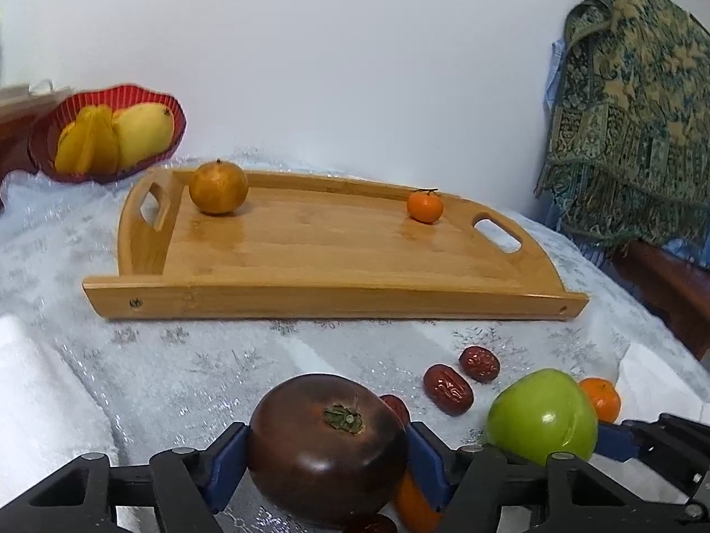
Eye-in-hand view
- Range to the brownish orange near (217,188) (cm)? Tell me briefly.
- The scene depth at the brownish orange near (217,188) is 32.4cm.
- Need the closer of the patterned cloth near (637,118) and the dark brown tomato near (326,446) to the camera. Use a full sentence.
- Between the patterned cloth near (637,118) and the dark brown tomato near (326,446), the one closer to the camera is the dark brown tomato.
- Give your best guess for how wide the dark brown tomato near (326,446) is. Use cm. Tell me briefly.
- The width of the dark brown tomato near (326,446) is 5.6cm.
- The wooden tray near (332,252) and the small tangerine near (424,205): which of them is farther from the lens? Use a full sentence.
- Comparing how far the wooden tray near (332,252) and the small tangerine near (424,205) are from the camera, the farther is the small tangerine.
